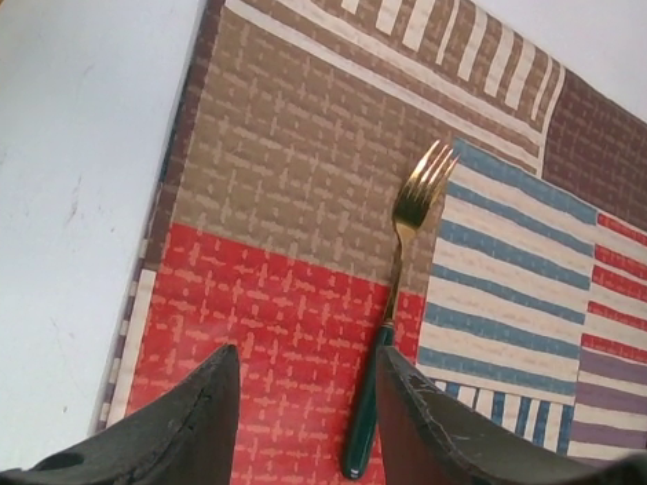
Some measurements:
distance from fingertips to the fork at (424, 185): 199 mm
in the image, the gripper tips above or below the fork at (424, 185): Below
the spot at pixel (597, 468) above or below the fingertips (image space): Below
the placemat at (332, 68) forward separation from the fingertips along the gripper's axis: 197 mm
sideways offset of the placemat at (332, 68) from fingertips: Right by 14 mm
